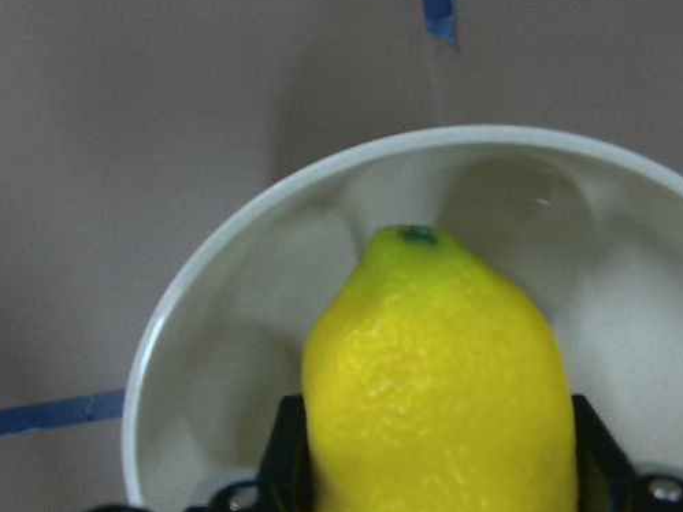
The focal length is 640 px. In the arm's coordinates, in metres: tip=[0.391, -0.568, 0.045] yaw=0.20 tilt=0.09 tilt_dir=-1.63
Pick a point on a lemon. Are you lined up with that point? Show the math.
Lemon: pixel (440, 390)
Where the gripper would land: (425, 343)
Gap right in the picture ≈ 0.000 m
Gap up in the picture ≈ 0.025 m, ignoring height (the point only appears below the landing spot because of the viewpoint)
Picture right, in the arm's axes = (cos(yaw), sin(yaw)) = (cos(0.20), sin(0.20)) = (0.980, 0.199)
Picture up, in the arm's axes = (-sin(yaw), cos(yaw)) = (-0.199, 0.980)
Move = gap right × picture right + gap up × picture up = 0.000 × (0.980, 0.199) + 0.025 × (-0.199, 0.980) = (-0.005, 0.025) m
Goal = tip + move = (0.391, -0.568) + (-0.005, 0.025) = (0.386, -0.543) m
Length of the move = √((-0.005)² + 0.025²) = 0.025 m
Lined up (within 0.02 m)? 0.025 ≥ 0.02, so no
